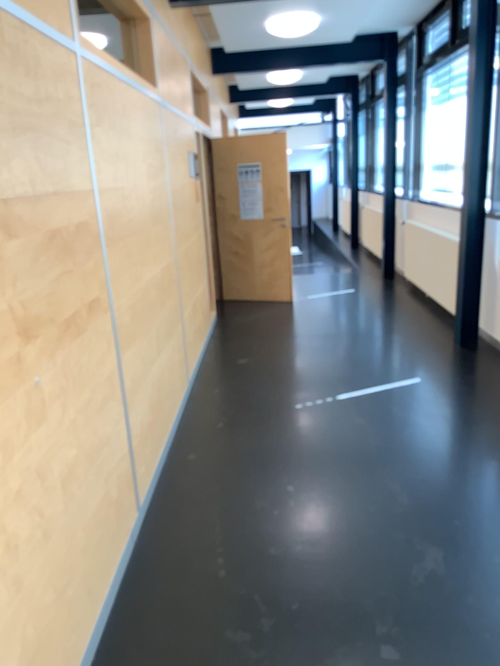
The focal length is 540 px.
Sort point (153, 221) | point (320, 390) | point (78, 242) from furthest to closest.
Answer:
point (320, 390) > point (153, 221) > point (78, 242)

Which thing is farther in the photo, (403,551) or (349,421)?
(349,421)

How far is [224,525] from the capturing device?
99.3 inches

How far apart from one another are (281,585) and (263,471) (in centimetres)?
86

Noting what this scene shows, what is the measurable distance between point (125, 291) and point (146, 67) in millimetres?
1893

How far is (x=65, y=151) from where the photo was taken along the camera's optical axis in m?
1.84

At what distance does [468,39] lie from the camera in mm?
4223

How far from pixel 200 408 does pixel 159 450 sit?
74 cm

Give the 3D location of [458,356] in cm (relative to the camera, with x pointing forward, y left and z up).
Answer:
(447, -172, -25)

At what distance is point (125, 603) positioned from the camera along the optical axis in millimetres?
2088

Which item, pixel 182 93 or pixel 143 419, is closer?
pixel 143 419

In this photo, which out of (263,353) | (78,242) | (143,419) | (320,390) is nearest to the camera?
(78,242)

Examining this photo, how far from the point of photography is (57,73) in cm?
180

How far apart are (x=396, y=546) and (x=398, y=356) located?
7.85 ft

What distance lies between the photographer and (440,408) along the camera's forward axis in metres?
3.56

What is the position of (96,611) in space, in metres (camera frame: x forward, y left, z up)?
(1.92, 0.54, -1.01)

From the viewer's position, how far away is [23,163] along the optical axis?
5.02 ft

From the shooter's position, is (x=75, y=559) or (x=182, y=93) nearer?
(x=75, y=559)

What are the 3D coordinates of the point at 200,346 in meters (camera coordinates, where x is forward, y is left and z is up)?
(4.70, 0.42, -0.18)

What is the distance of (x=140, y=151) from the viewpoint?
2.92 metres

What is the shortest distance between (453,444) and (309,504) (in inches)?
39.1

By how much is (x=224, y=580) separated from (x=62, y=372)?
43.3 inches

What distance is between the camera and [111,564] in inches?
85.0
